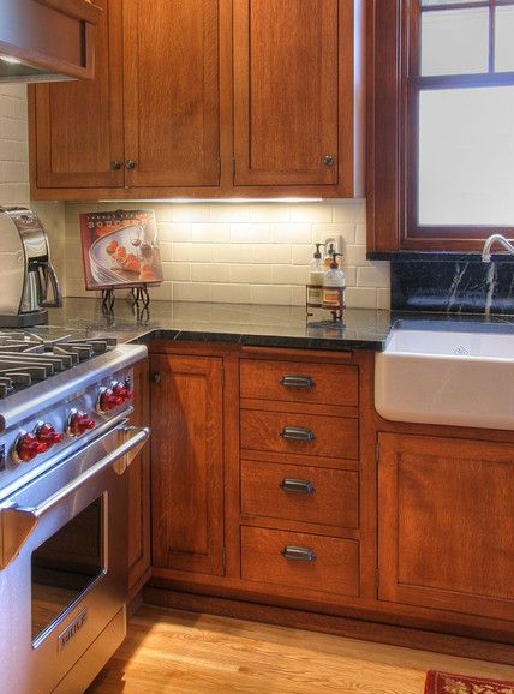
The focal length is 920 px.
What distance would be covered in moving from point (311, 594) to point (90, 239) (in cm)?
138

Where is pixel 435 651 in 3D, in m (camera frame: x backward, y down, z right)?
(-2.86, 0.93, 0.54)

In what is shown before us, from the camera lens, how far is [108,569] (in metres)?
2.53

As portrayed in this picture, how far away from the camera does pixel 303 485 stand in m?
2.88

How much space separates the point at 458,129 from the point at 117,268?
133 centimetres

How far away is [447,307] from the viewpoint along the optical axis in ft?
11.0

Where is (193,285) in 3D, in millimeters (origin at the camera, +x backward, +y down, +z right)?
(-3618, -243, -248)

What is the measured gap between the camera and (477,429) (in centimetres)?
272

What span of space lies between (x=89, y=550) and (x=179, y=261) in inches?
59.1

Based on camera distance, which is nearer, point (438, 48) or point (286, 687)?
point (286, 687)

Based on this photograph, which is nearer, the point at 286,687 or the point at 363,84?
the point at 286,687

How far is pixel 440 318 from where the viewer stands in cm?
330

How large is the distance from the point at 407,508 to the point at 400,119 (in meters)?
1.44

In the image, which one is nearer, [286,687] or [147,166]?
[286,687]

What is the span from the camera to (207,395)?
2.94 m

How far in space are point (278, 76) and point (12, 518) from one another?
1830mm

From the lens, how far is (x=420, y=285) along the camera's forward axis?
3.39 m

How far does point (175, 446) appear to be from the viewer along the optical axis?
3.00 metres

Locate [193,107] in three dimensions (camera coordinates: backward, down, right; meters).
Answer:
(-3.19, -0.83, -0.22)

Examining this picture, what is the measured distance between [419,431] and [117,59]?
5.49 feet

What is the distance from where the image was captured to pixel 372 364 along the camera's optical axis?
9.11 ft
